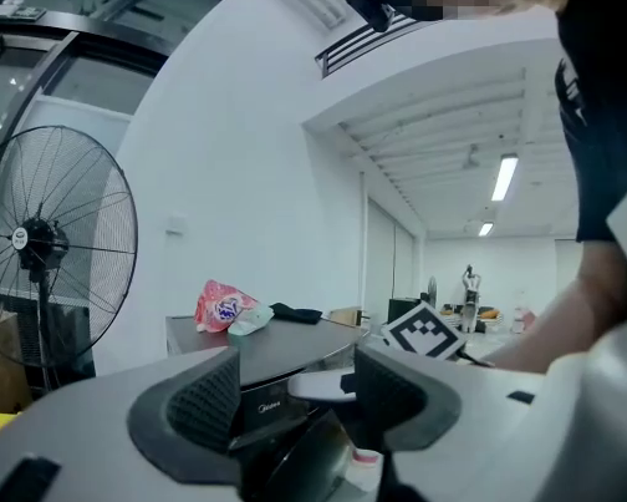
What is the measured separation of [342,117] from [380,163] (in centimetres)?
135.0

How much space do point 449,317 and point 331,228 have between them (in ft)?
15.870

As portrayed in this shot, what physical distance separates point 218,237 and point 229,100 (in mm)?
981

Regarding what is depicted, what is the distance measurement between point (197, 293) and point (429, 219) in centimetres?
531.8

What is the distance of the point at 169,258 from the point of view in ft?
2.613

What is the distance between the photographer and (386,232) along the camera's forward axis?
3500 mm

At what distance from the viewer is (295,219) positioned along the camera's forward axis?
1.484 m

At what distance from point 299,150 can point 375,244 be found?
204.0 cm

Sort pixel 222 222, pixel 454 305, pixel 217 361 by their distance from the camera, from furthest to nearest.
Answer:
pixel 454 305
pixel 222 222
pixel 217 361

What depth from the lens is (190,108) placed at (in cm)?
83.4

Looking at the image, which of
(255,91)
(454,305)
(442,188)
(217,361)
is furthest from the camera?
(454,305)

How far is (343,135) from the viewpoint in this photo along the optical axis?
79.81 inches

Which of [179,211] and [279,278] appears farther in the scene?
[279,278]

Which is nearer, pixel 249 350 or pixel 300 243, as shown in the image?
pixel 249 350

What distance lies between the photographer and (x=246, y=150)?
3.765 ft

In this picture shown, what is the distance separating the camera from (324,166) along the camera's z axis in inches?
71.60

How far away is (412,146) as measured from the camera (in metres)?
2.099

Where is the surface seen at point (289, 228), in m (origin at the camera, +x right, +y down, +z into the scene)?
(-0.187, -0.175, 1.435)

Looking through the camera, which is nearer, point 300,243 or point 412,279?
point 300,243

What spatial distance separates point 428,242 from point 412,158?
354.2 cm

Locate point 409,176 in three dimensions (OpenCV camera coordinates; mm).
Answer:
(1589, -1217, 2804)

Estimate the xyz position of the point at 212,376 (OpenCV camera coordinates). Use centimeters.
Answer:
(-3.9, 5.0, 5.9)

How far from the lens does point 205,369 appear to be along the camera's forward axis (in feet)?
0.192
